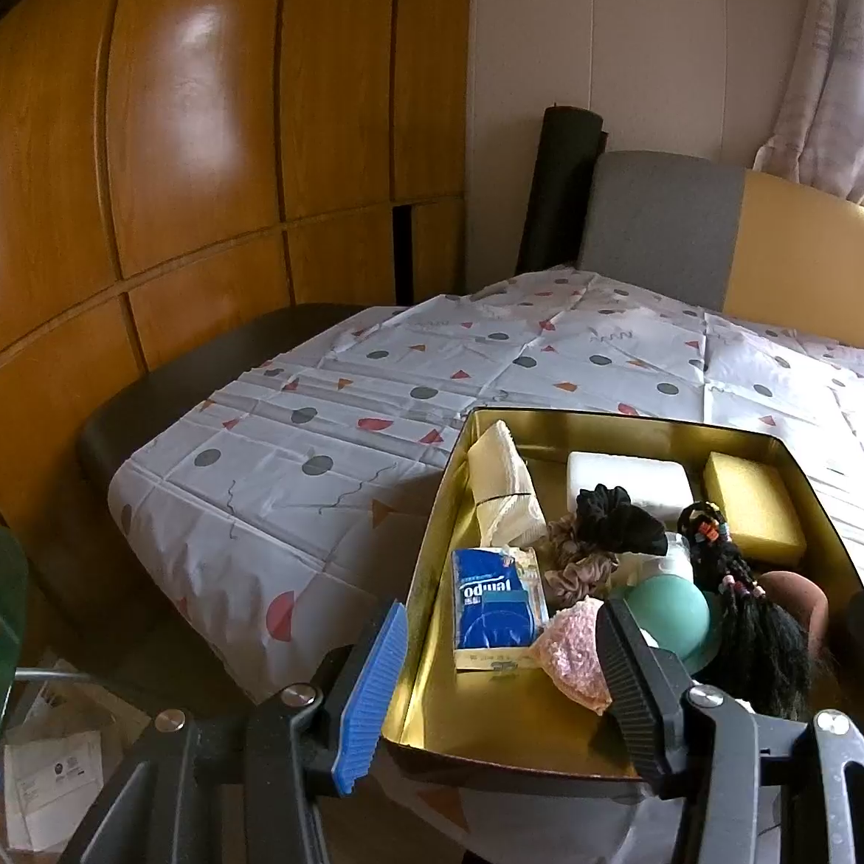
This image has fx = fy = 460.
| estimated width of the blue tissue pack | 2.0 in. |
| camera range to the yellow sponge | 12.5 in. |
| the black scrunchie at column 614, row 525 camera range | 10.9 in. |
